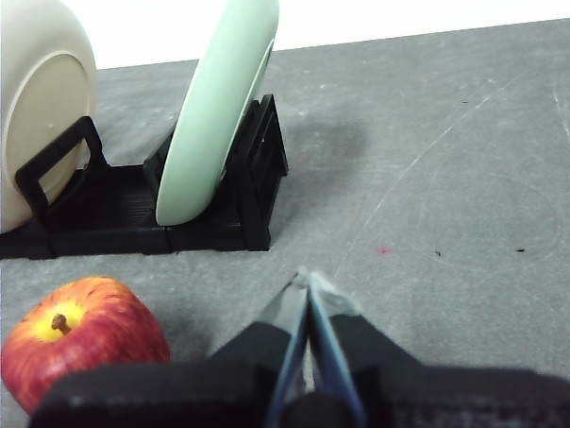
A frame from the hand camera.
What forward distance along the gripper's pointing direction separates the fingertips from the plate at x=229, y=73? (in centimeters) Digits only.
12.6
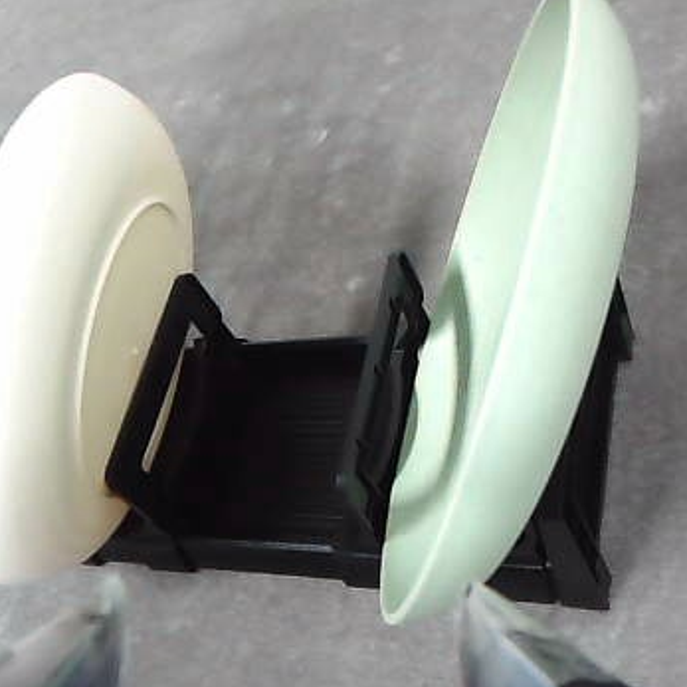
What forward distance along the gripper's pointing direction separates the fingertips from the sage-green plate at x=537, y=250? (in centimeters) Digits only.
7.5
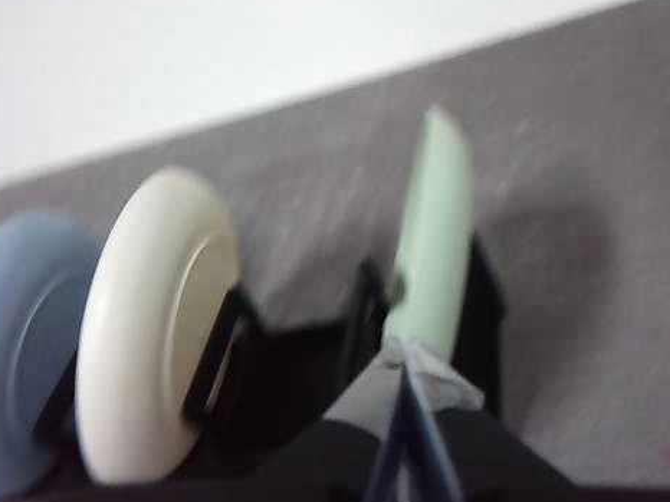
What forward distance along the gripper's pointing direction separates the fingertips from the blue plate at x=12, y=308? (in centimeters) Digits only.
24.5
